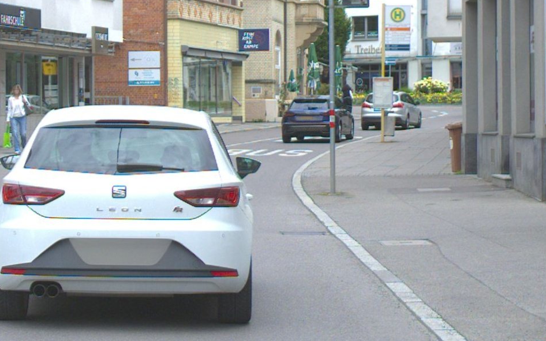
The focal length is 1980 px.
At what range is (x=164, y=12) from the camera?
2841 inches

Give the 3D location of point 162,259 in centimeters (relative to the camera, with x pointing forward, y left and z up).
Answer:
(1217, 68, -55)

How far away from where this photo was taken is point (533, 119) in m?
29.8

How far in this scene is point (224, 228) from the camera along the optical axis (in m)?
12.2

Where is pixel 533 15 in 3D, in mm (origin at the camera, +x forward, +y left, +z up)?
(29741, -3886, 2301)

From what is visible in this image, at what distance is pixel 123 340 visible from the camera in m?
12.5

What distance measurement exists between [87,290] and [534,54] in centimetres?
1851

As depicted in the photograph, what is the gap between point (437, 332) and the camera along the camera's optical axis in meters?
13.3

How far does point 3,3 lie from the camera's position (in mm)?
49100

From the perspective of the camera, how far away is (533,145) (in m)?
29.7

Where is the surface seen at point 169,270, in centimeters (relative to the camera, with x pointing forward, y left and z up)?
(1207, 63, -60)

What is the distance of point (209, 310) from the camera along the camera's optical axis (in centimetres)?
1275

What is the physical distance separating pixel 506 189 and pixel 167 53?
4302 centimetres

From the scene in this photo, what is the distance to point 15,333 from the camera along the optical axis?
12597mm

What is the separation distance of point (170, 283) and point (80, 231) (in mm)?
631
